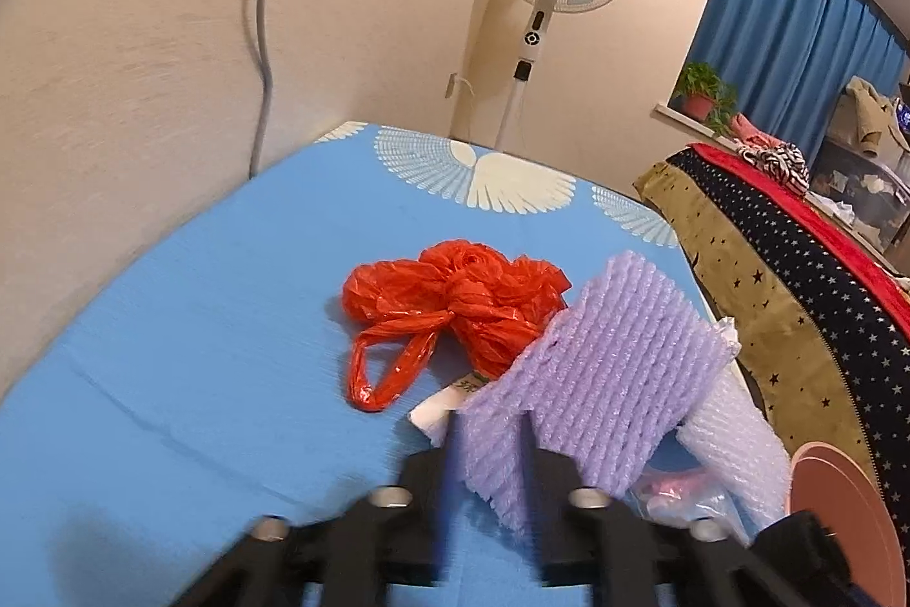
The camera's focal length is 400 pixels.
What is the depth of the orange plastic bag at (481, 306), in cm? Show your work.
Physical span ≈ 11.4 cm
Endpoints: (354, 342), (569, 282)
Span in pixels = sqrt((569 - 354)^2 + (342 - 282)^2) = 223 px
Distance from the camera = focal length * physical span / span in pixels = 400 * 11.4 / 223 = 20.4 cm
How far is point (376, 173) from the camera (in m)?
0.39
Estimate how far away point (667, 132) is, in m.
1.38
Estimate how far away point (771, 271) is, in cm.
53.8
